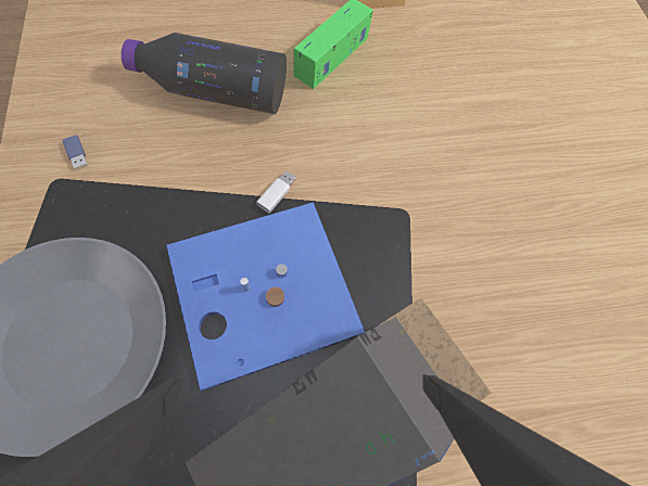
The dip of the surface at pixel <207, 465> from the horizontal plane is 43 deg.
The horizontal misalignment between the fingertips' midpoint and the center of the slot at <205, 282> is 12.1 cm.
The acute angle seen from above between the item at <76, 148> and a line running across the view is 61 deg.
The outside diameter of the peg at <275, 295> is 1.5 cm.
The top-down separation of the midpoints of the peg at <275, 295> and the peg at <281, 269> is 2.3 cm.
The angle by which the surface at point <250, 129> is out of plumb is 90 deg.
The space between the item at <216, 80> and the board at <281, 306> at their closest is 10.1 cm.
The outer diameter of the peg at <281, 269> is 0.9 cm.
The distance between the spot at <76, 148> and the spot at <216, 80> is 15.0 cm.
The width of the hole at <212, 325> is 2.3 cm.
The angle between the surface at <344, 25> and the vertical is 89 deg.
